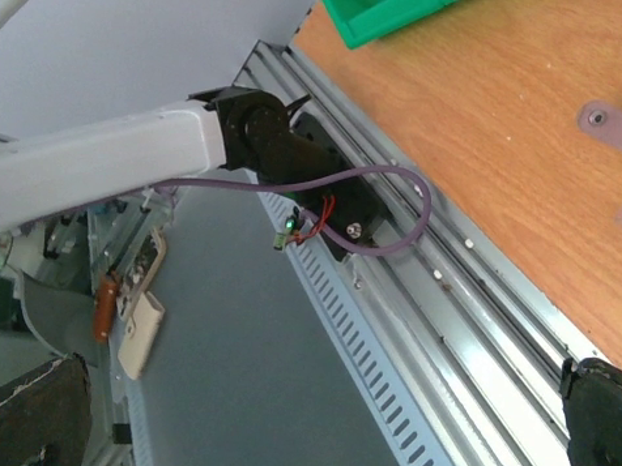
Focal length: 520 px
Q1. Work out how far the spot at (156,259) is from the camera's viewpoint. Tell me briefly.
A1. About 78.8 cm.

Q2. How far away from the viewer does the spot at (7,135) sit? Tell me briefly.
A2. 70.7 cm.

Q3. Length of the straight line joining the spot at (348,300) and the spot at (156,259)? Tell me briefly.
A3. The distance is about 41.5 cm.

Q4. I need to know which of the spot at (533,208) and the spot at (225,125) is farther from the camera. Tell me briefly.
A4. The spot at (225,125) sits farther back.

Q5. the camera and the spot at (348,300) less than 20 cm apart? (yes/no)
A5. no

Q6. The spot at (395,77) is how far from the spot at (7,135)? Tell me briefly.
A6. It comes to 54.4 cm.

